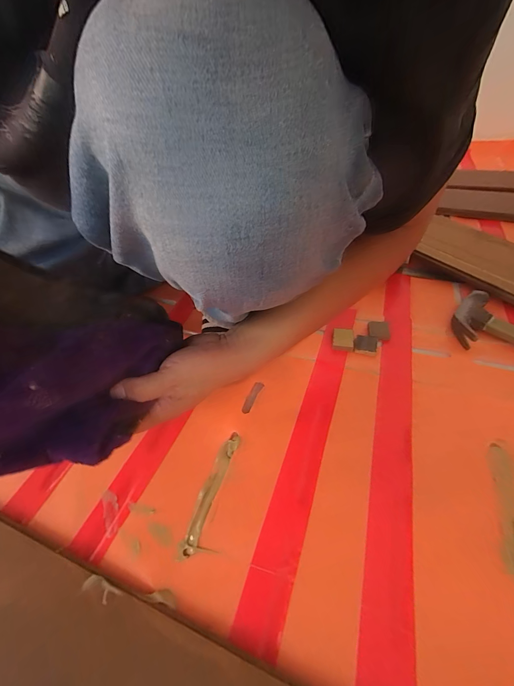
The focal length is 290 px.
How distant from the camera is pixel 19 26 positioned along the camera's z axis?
140mm

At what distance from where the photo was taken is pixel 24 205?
1.381 feet

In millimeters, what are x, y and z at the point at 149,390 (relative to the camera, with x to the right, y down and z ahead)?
(-101, 45, 278)

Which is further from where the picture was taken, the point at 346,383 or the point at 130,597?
the point at 346,383

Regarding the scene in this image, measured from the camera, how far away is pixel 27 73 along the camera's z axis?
0.160 metres

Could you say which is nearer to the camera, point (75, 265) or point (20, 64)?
point (20, 64)

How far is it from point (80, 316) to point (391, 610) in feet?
1.328

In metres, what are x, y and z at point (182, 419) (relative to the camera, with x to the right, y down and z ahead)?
(-0.103, 0.105, 0.406)

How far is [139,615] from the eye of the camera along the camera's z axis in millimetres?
255

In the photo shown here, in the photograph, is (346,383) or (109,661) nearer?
(109,661)

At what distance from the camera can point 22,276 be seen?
0.275 meters

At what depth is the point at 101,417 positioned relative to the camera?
0.260 metres

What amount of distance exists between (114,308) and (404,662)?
1.352 ft

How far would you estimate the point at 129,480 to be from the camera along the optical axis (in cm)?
35.6

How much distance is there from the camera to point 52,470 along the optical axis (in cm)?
36.7

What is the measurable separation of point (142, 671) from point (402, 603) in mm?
221

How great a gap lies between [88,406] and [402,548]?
325mm

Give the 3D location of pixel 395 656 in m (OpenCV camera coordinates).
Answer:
(0.114, 0.256, 0.241)

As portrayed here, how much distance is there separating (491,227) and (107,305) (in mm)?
897

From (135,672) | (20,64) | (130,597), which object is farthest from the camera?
(130,597)

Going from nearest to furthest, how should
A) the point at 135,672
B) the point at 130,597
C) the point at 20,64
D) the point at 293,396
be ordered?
the point at 20,64 → the point at 135,672 → the point at 130,597 → the point at 293,396

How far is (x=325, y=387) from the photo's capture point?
1.420 feet
